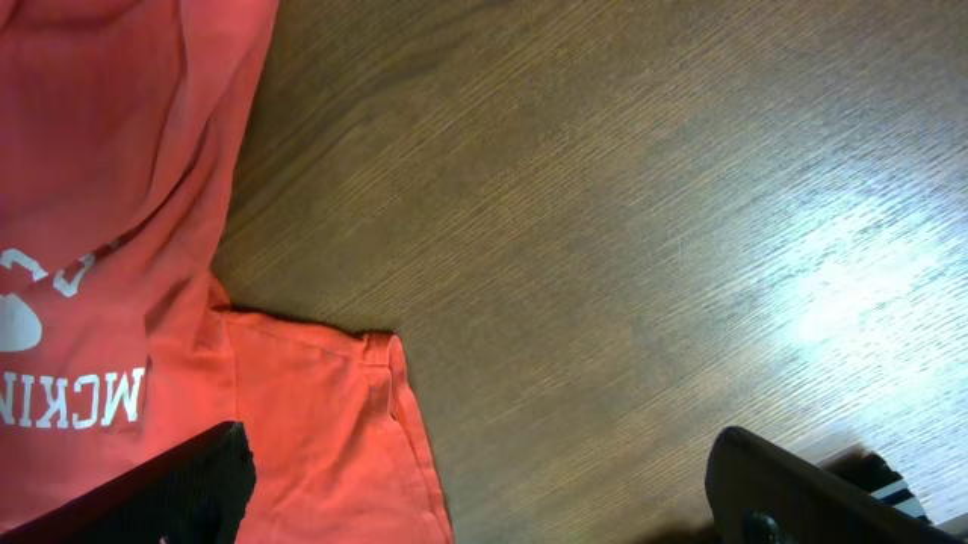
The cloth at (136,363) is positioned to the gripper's left.
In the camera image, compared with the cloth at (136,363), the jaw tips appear lower.
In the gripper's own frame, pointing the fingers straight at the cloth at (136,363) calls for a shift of 201 millimeters left and 96 millimeters down.
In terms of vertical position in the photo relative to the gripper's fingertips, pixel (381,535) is further down.
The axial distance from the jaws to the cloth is 162 millimeters.
